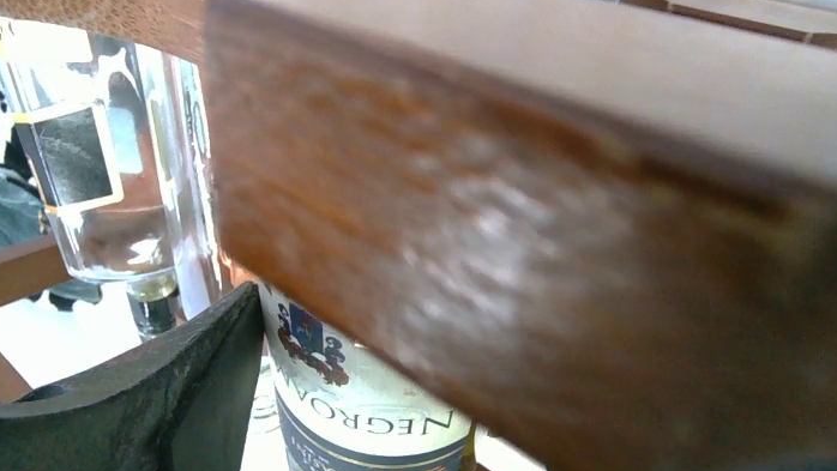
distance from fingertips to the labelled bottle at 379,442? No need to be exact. 4 cm
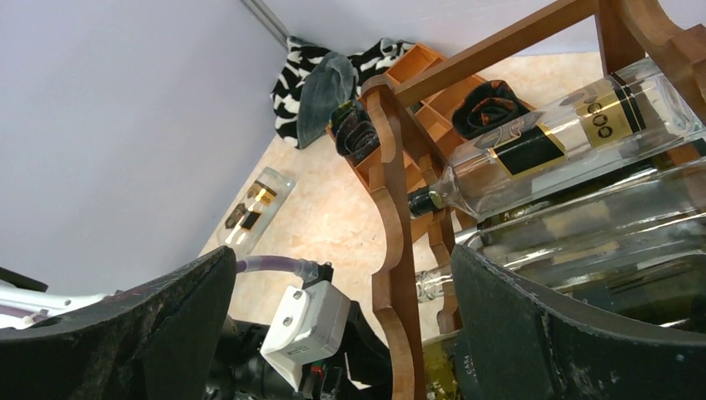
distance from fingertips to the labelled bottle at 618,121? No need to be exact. 26 cm
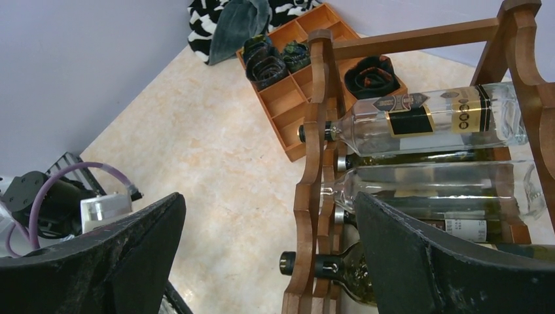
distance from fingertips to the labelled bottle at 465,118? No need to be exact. 28 cm
